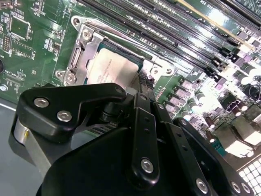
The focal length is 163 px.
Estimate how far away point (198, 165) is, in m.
0.07
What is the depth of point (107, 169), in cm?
6.2
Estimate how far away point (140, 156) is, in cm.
6.5
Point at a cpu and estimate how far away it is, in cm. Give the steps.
Pixel: (110, 69)
Endpoints: (89, 65), (137, 71)
Apparent size = √((137 - 89)² + (71 - 65)²) = 48 px
Physical size ≈ 4.5 cm
Distance = focal length · physical size / apparent size = 163 · 4.5 / 48 = 15.3 cm
